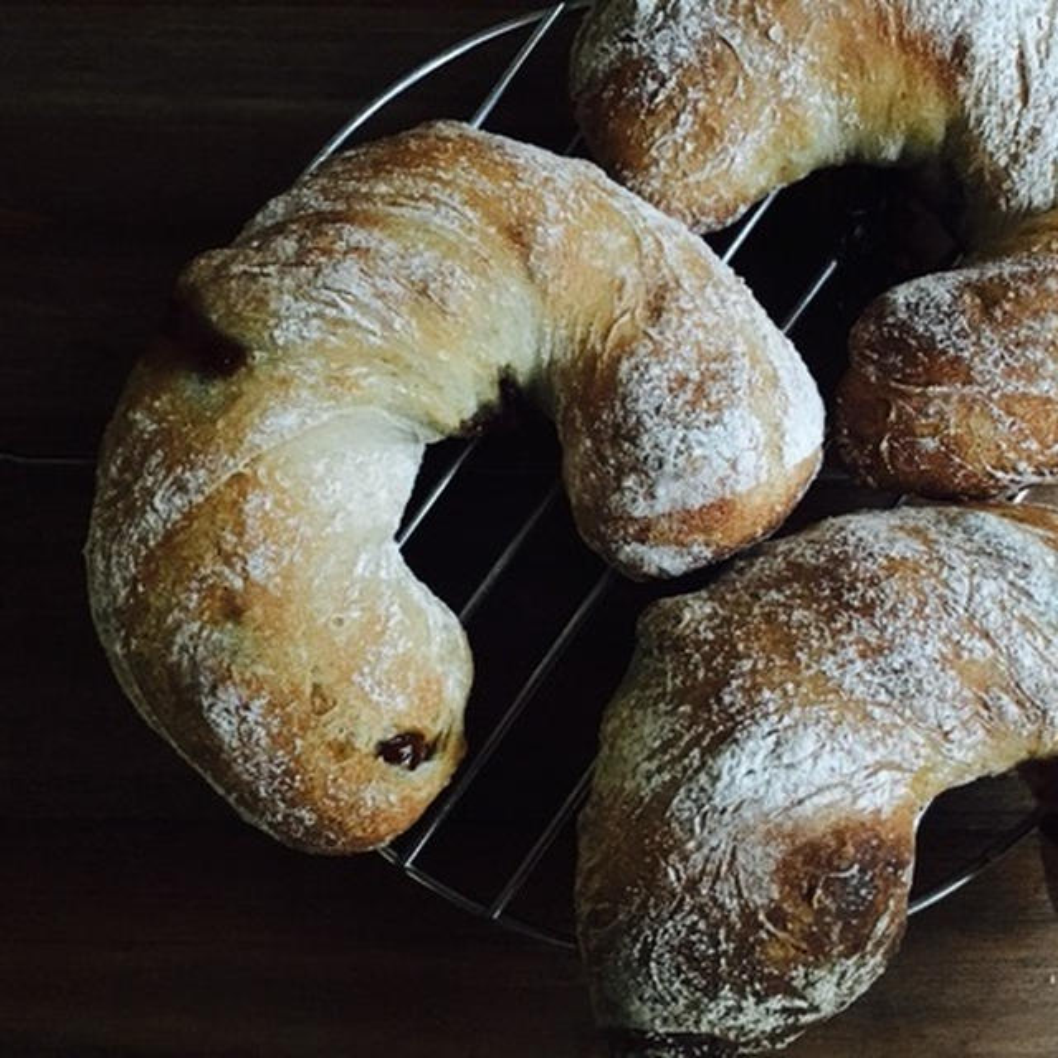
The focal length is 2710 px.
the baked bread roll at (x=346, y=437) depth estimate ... 50.8 cm
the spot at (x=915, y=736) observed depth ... 49.9 cm
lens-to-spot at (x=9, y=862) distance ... 56.0 cm
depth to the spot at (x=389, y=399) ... 51.3 cm
